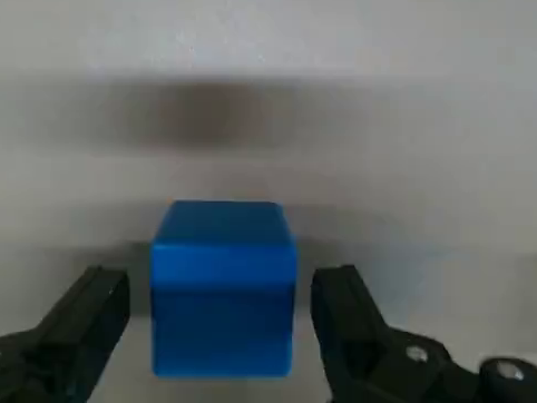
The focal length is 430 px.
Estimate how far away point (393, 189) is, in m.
0.19
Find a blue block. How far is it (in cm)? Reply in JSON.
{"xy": [223, 257], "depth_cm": 14.0}
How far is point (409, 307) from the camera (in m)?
0.20
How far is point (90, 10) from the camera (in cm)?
17.6
